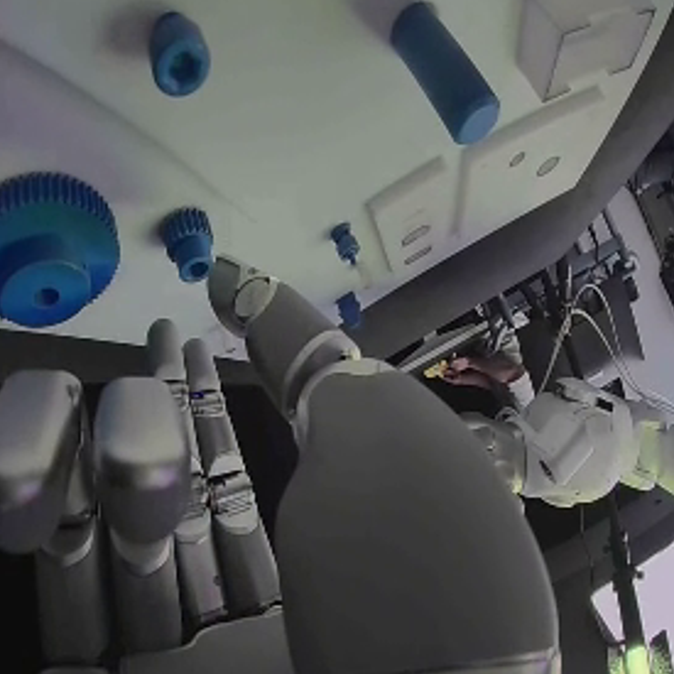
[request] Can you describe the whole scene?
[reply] A grey robotic hand with jointed fingers reaches toward a white surface that holds blue gears, cylinders and smaller blue pieces. Pale fixtures with holes and slots sit on the same surface. In the background there are cables, dark equipment, a white rounded robotic part and a person's hand near something yellow.
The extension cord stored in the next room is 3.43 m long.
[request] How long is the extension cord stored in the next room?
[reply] 3.43 m
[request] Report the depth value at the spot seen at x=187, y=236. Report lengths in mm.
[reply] 130
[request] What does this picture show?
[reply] A grey robotic hand is held close to a white surface with several blue parts on it, with a cluttered workspace behind.
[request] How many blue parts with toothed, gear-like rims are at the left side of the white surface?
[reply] There are two.
